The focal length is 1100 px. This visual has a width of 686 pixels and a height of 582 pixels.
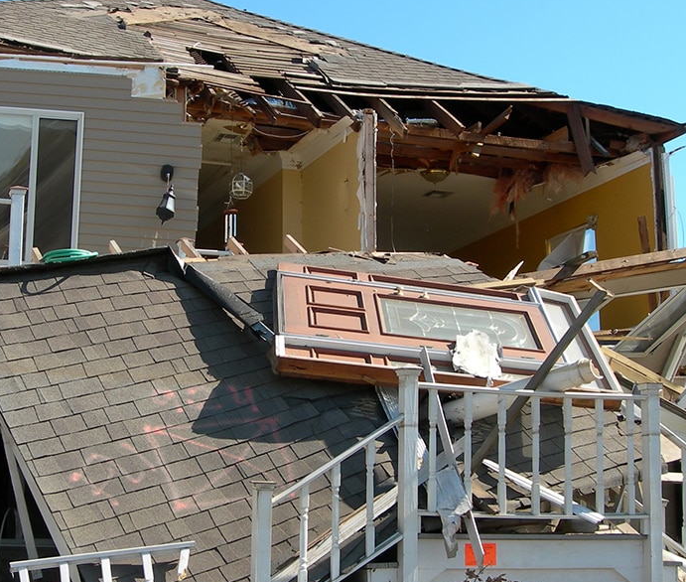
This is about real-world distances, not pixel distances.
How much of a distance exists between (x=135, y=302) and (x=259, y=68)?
19.9 feet

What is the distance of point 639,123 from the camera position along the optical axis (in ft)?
47.0

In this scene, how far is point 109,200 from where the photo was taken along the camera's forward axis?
1175cm

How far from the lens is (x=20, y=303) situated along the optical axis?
8155 millimetres

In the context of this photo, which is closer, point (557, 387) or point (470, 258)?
point (557, 387)

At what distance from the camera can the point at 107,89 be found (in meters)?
11.9

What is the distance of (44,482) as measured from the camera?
6742 millimetres

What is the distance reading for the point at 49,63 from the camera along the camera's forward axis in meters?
11.8

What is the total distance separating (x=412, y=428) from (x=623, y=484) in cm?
198

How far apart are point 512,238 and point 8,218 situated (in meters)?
8.88

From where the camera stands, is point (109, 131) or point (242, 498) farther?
point (109, 131)

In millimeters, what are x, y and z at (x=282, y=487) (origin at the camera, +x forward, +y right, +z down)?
(7202, -398, 1288)

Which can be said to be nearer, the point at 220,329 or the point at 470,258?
the point at 220,329

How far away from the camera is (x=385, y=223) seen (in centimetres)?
1827

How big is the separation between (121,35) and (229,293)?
256 inches

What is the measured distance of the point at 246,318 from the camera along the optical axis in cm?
839

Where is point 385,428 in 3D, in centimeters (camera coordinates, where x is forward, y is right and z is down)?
(675, 26, 84)

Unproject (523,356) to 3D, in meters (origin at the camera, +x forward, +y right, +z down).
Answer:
(8.75, 1.43, 0.51)

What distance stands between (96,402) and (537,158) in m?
9.09

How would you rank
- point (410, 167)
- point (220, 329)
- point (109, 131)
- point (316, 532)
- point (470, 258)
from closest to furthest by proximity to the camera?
point (316, 532)
point (220, 329)
point (109, 131)
point (410, 167)
point (470, 258)

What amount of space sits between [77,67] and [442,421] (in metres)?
6.93

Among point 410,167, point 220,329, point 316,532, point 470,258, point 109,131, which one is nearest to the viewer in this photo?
point 316,532

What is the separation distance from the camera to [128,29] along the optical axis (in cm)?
1451
